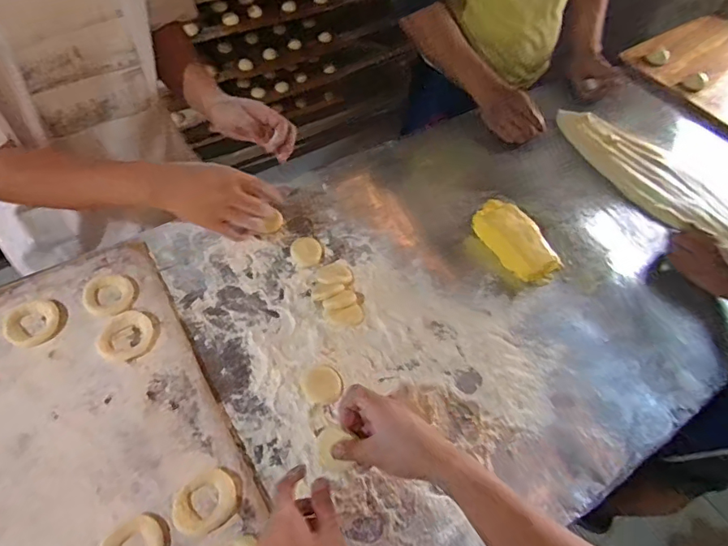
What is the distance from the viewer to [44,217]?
78.5 centimetres

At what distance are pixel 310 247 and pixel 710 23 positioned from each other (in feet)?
3.850

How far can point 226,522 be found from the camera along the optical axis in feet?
1.696

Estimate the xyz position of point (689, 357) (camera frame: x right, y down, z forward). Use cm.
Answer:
(46.7, 12.1, 69.0)

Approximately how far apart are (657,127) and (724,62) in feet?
0.896

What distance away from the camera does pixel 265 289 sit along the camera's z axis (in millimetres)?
696

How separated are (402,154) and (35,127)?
1.917ft

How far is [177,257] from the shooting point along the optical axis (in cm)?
70.3

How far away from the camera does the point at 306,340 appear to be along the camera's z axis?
2.123ft

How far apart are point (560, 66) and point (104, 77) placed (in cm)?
91.6

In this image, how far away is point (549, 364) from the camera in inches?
26.53

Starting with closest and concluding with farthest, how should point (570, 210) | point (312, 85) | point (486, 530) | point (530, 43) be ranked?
point (486, 530) → point (570, 210) → point (530, 43) → point (312, 85)

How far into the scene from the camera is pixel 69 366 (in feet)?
1.925

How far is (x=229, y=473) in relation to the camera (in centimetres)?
54.4

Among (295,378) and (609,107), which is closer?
(295,378)

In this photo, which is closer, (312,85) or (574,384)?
(574,384)

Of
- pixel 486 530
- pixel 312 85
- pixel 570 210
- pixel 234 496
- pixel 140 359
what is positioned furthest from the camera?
pixel 312 85

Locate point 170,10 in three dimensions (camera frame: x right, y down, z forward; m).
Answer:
(-0.311, -0.422, 0.754)

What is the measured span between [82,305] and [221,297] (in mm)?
177

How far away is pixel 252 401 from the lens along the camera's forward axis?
603 millimetres

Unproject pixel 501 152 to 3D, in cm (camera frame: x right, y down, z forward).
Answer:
(26.2, -22.9, 90.0)

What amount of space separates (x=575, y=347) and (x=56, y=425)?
0.677 meters

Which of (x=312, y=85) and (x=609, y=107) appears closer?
(x=609, y=107)
